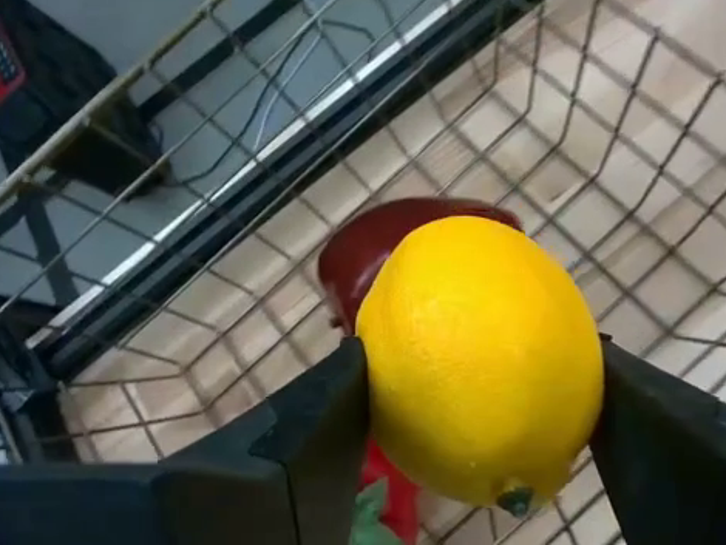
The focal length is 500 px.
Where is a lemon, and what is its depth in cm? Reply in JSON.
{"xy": [479, 334], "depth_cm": 8.5}
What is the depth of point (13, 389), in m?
0.260
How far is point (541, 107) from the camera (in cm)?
26.8
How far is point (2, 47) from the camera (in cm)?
101.6
